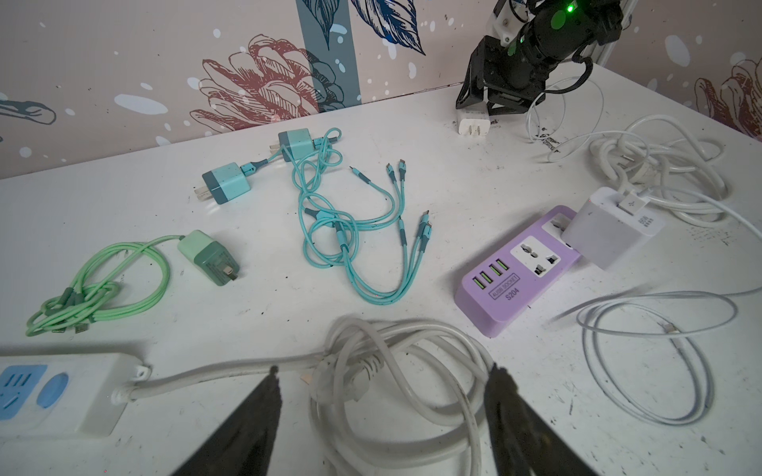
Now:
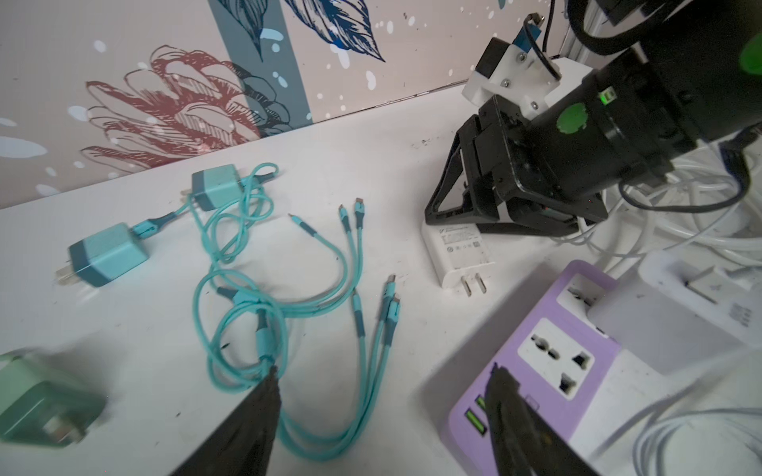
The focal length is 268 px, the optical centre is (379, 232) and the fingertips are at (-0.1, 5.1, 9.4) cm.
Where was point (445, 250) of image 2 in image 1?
[465, 200]
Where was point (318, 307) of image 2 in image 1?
[374, 225]
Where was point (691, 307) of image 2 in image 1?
[617, 215]
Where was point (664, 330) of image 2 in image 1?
[603, 235]
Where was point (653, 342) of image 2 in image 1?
[598, 246]
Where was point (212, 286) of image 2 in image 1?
[301, 206]
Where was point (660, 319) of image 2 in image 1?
[601, 229]
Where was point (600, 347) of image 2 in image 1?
[565, 253]
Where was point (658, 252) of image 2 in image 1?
[603, 189]
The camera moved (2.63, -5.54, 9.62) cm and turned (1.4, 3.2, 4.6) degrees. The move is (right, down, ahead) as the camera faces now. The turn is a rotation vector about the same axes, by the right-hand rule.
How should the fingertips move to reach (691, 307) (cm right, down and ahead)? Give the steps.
In image 1: (617, 215)
Lens distortion: small
Without the rotation = (617, 215) rotated by (-1.4, -3.2, -4.6) degrees = (589, 205)
Disparity in x = 589 - 691 = -102 px
Pixels from centre = 589 - 379 = 210 px
Depth = (focal length * move right - pixels from centre * move ahead) / disparity = (268 * 2.63 - 210 * 9.62) / (-102) = (704.84 - 2020.2) / (-102) = -1315.36 / (-102) = 12.9 cm
Right of the camera ≈ 15.1 cm
Down from the camera ≈ 3.4 cm
From the fingertips = (right, down, depth) - fingertips = (15.1, 3.4, 12.9) - (-0.1, 5.1, 9.4) = (15.2, -1.7, 3.5) cm
Between the fingers? no
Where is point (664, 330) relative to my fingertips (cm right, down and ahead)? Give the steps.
In image 1: (603, 235)
Lens distortion: small
Without the rotation = (603, 235) rotated by (-1.4, -3.2, -4.6) degrees = (578, 225)
Disparity in y = 225 - 330 = -105 px
Pixels from centre = 225 - 232 = -7 px
Depth = (focal length * move down - pixels from centre * move ahead) / disparity = (268 * (-5.54) - (-7) * 9.62) / (-105) = (-1484.72 - (-67.34)) / (-105) = -1417.38 / (-105) = 13.5 cm
Right of the camera ≈ 14.4 cm
Down from the camera ≈ 4.6 cm
From the fingertips = (right, down, depth) - fingertips = (14.4, 4.6, 13.5) - (-0.1, 5.1, 9.4) = (14.5, -0.5, 4.1) cm
Between the fingers? no
